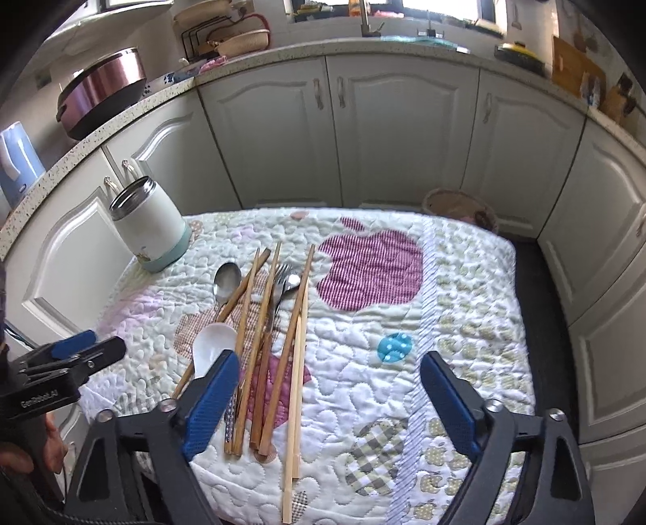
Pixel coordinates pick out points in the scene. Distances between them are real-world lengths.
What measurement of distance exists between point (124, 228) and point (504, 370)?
0.495 metres

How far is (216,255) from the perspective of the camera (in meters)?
0.328

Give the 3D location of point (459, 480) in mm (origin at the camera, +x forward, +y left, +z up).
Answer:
(142, -116, -167)

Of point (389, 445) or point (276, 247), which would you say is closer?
point (389, 445)

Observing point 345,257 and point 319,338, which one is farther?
point 345,257

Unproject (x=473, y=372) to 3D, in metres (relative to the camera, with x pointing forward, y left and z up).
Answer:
(0.196, -0.140, -0.082)

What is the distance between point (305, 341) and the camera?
242 millimetres

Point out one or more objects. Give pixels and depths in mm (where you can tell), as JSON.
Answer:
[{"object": "blue kettle", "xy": [17, 161]}, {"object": "fork", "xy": [282, 278], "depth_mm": 288}, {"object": "white plastic spoon", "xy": [212, 341], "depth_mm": 249}, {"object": "metal spoon", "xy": [226, 278], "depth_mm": 290}, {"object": "pink pot", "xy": [101, 89]}, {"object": "woven basket", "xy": [460, 206], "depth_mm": 774}]

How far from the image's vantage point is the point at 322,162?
820 millimetres

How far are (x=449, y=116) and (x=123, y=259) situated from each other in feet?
3.335

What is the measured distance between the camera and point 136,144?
1.439 feet

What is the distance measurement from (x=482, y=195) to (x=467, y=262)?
2.406ft

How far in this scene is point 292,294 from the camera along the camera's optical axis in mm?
277

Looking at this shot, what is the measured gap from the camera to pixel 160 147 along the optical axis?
20.71 inches

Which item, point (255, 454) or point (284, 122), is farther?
point (284, 122)

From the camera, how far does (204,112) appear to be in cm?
66.3

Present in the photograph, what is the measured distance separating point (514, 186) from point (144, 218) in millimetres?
1093

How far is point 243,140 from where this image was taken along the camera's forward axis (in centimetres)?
77.2
